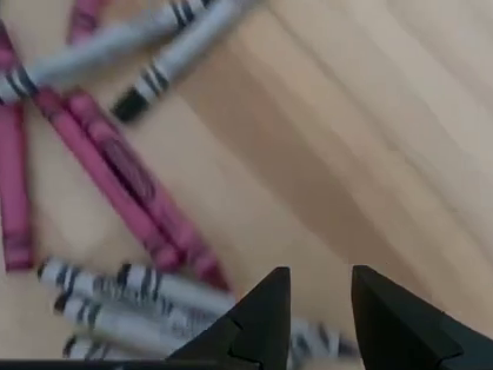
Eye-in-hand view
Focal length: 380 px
According to the wrist camera, the grey crayon located at x=180, y=53 sits relative to the claw's center line at 6 cm up.
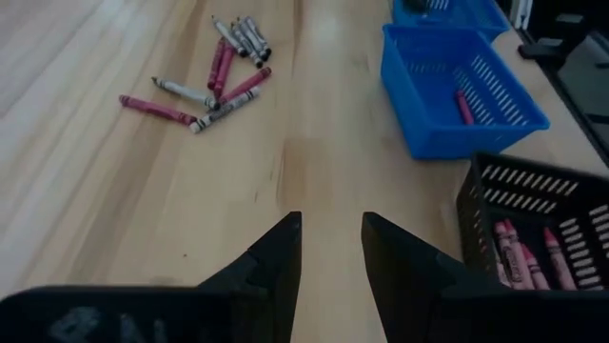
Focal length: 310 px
According to the wrist camera, the red crayon located at x=263, y=74 sits relative to the claw's center line at 4 cm up.
